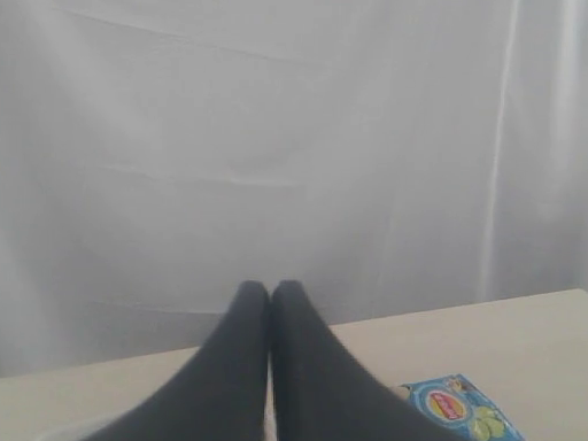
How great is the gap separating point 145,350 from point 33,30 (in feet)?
2.144

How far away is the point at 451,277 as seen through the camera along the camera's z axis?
1400mm

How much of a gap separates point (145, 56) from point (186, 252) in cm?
39.2

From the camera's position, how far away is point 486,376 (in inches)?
34.30

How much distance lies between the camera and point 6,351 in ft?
3.488

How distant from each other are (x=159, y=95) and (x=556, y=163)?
97.4 cm

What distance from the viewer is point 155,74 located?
3.370 ft

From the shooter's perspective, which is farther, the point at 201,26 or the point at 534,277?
the point at 534,277

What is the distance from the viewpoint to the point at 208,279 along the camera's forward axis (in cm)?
118.5

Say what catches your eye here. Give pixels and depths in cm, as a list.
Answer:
- chip bag (465, 412): 68.8 cm

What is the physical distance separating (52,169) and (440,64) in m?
0.827

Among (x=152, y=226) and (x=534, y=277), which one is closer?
(x=152, y=226)

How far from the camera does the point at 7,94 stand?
939 mm

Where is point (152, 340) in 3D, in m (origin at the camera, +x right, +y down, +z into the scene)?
(-0.293, 0.246, 1.179)

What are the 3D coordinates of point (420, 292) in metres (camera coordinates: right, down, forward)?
(0.302, 0.170, 1.379)

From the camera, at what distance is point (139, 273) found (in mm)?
1124

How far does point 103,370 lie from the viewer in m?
0.815

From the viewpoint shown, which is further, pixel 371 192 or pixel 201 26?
pixel 371 192
